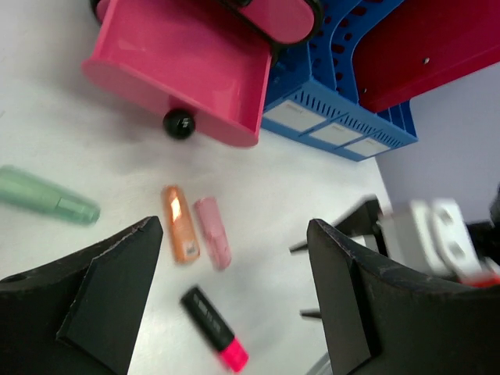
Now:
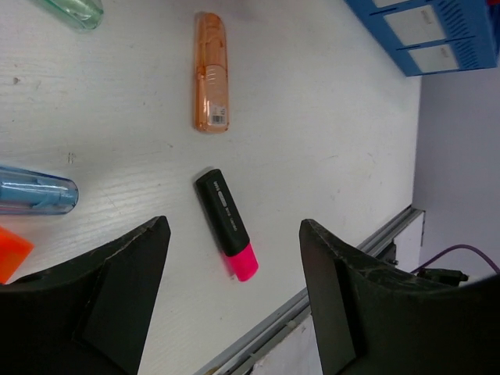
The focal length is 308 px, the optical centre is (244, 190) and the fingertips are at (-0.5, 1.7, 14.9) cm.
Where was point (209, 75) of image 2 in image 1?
[177, 224]
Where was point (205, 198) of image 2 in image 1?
[190, 312]
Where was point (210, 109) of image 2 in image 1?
[184, 246]
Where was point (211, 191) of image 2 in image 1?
[193, 304]
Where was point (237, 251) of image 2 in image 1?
[226, 346]
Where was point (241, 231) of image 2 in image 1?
[224, 329]
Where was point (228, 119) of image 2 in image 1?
[198, 248]
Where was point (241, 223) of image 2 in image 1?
[222, 323]
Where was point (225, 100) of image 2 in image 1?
[193, 235]
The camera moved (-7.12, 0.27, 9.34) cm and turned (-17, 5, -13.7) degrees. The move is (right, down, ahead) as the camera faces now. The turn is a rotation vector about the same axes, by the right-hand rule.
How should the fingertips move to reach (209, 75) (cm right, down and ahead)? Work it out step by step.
In image 1: (177, 224)
Lens distortion: small
Without the rotation = (177, 224) rotated by (17, -5, 13.7) degrees = (151, 111)
Disparity in x = 151 − 209 = -58 px
Pixels from centre = 151 − 244 = -93 px
Depth = (focal length × move right − pixels from centre × move ahead) ÷ disparity = (308 × (-7.12) − (-93) × 9.34) ÷ (-58) = (-2192.96 − (-868.62)) ÷ (-58) = -1324.34 ÷ (-58) = 22.8 cm
Right of the camera = (x − centre x) × depth ÷ focal length = (209 − 244) × 22.8 ÷ 308 = -2.6 cm
Down from the camera = (y − centre y) × depth ÷ focal length = (75 − 190) × 22.8 ÷ 308 = -8.5 cm
From the fingertips = (right, down, depth) − fingertips = (-2.6, -8.5, 22.8) − (-0.5, 1.7, 14.9) = (-2.1, -10.2, 7.9) cm
Would the fingertips close on that exact spot? no
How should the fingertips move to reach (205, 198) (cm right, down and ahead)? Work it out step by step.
In image 1: (190, 312)
Lens distortion: small
Without the rotation = (190, 312) rotated by (17, -5, 13.7) degrees = (150, 199)
Disparity in x = 150 − 205 = -55 px
Pixels from centre = 150 − 244 = -94 px
Depth = (focal length × move right − pixels from centre × move ahead) ÷ disparity = (308 × (-7.12) − (-94) × 9.34) ÷ (-55) = (-2192.96 − (-877.96)) ÷ (-55) = -1315 ÷ (-55) = 23.9 cm
Right of the camera = (x − centre x) × depth ÷ focal length = (205 − 244) × 23.9 ÷ 308 = -3.0 cm
Down from the camera = (y − centre y) × depth ÷ focal length = (198 − 190) × 23.9 ÷ 308 = 0.6 cm
From the fingertips = (right, down, depth) − fingertips = (-3.0, 0.6, 23.9) − (-0.5, 1.7, 14.9) = (-2.5, -1.1, 9.0) cm
Would the fingertips close on that exact spot? no
